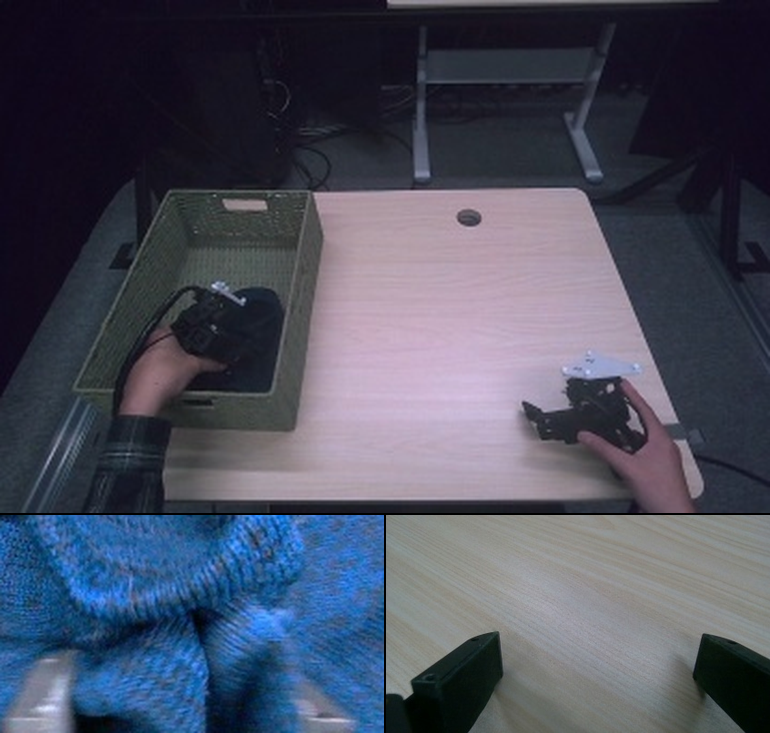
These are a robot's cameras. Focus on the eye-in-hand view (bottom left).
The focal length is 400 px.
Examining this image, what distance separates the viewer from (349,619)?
0.105 metres

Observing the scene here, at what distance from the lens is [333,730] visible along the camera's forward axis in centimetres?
7.8

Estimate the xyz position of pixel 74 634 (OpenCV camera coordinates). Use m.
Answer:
(-0.027, 0.002, 0.091)

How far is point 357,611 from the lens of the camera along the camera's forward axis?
0.348 ft

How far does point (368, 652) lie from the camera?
0.350 feet

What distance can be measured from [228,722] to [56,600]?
4.8cm

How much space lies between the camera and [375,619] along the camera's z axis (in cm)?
10.7

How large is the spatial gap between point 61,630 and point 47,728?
0.093 ft

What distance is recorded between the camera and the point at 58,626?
9.1 cm

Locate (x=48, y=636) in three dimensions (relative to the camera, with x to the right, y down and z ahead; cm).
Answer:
(-3.4, 0.3, 9.2)

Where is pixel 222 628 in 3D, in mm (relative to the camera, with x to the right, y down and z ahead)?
(6, 1, 85)

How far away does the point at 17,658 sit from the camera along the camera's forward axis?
0.089 metres

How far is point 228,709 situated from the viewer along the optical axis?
87 millimetres

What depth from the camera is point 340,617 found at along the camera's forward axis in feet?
0.342
